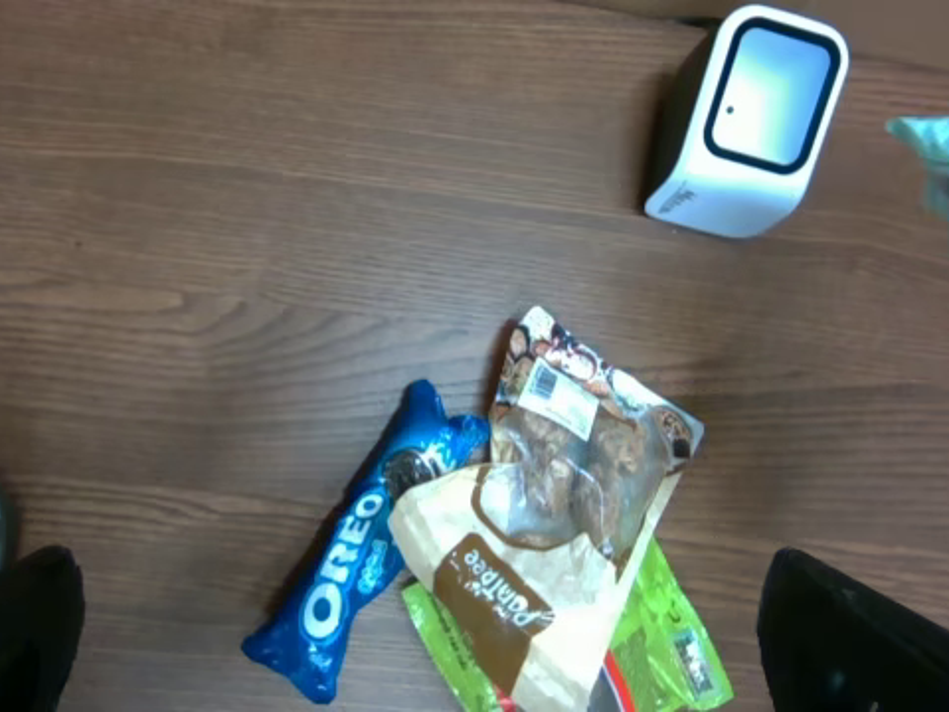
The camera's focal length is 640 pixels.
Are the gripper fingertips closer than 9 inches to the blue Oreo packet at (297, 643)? No
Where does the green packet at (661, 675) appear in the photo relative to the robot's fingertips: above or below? In the photo, the green packet at (661, 675) is below the robot's fingertips.
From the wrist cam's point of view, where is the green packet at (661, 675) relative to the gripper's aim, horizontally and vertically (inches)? Centering the claw on the green packet at (661, 675) means moving it 6.2 inches right and 11.2 inches down.
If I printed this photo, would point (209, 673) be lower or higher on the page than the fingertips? Point (209, 673) is lower in the photo.
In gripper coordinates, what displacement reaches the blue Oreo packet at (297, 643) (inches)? In the gripper's frame, the offset from the fingertips to the blue Oreo packet at (297, 643) is 2.5 inches left, 9.1 inches down and 7.1 inches forward.
